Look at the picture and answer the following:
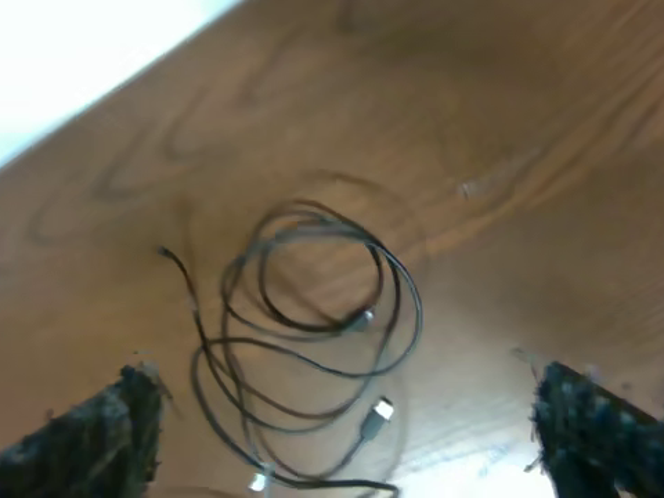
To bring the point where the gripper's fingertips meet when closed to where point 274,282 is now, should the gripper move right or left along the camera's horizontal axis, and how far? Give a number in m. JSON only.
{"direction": "left", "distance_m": 0.060}

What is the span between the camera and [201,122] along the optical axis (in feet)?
1.634

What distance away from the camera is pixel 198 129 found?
498mm

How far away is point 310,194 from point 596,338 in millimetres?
300

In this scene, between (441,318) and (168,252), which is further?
(168,252)

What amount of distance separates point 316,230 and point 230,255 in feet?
0.321

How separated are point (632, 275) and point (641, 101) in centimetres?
15.8

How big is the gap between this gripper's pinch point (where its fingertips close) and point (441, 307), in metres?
0.350

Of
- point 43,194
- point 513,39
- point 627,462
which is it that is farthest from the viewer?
point 43,194

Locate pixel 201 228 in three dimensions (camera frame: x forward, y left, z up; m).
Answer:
(0.491, 0.142, 0.022)

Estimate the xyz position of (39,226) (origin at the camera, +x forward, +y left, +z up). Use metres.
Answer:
(0.541, 0.352, 0.028)

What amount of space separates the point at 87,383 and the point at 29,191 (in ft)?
0.800

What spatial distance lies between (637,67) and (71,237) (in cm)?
61.7

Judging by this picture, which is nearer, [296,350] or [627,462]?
[627,462]

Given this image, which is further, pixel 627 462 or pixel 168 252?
pixel 168 252

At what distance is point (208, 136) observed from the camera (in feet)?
1.625

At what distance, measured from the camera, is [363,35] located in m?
0.461

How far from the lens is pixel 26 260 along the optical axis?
21.36 inches

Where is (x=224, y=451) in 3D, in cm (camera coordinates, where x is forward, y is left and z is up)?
(47.0, 11.2, -21.2)

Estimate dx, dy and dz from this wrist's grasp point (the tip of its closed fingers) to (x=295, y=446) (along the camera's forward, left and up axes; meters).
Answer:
(0.358, 0.038, -0.164)

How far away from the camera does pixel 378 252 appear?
0.445m

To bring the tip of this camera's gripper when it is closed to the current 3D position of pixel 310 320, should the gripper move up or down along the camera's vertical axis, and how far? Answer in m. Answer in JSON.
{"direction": "down", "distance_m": 0.038}

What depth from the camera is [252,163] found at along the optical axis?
1.578 ft

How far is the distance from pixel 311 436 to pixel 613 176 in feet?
1.236

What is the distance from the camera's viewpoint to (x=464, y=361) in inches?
16.55

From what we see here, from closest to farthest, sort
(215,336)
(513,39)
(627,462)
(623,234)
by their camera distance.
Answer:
1. (627,462)
2. (623,234)
3. (513,39)
4. (215,336)

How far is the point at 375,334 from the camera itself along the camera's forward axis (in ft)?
1.447
